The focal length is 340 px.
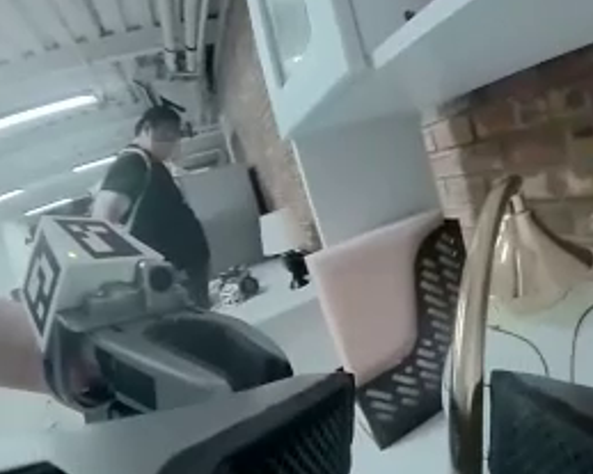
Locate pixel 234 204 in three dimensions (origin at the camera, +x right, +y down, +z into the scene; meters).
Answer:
(-0.467, -0.236, 2.707)

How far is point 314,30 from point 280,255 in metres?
1.40

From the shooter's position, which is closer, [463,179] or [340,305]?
[340,305]

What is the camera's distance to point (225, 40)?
254.0cm

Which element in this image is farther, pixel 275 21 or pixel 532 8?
pixel 275 21

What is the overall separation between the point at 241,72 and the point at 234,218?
1046 millimetres

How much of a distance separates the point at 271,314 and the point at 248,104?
148.5 cm

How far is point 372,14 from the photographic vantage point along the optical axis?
0.25m

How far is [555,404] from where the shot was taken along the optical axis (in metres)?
0.06

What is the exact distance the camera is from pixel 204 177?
2.69 metres

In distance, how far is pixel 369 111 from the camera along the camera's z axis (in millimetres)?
452

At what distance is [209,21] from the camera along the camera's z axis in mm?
2531

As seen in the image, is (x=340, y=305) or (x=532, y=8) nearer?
(x=532, y=8)

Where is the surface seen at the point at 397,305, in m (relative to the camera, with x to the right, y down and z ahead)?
(0.150, 0.109, 0.516)

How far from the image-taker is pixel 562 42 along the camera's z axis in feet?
0.75

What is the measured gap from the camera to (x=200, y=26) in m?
2.38

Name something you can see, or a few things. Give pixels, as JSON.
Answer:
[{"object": "brass stem", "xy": [465, 378]}]

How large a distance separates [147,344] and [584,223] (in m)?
0.53
